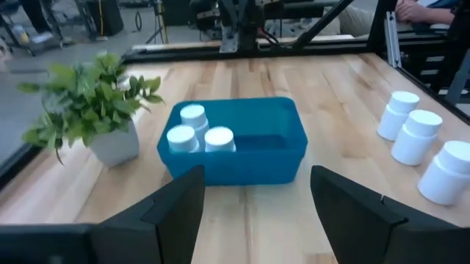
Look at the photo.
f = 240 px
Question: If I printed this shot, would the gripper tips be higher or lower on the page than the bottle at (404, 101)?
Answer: In the shot, the gripper tips appear lower than the bottle at (404, 101).

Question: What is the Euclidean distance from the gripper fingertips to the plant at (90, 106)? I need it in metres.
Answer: It measures 0.272 m.

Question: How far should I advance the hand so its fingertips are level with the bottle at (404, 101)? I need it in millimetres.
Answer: Around 270 mm forward.

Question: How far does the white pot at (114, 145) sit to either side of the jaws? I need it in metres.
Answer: 0.186 m to the left, approximately.

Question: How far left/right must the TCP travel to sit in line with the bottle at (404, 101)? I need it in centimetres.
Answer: Something like 25.2 cm to the right.

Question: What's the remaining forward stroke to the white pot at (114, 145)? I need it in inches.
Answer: About 8.5 in, forward only.

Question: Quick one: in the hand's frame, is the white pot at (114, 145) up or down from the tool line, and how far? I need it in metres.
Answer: Move the gripper 0.076 m down.

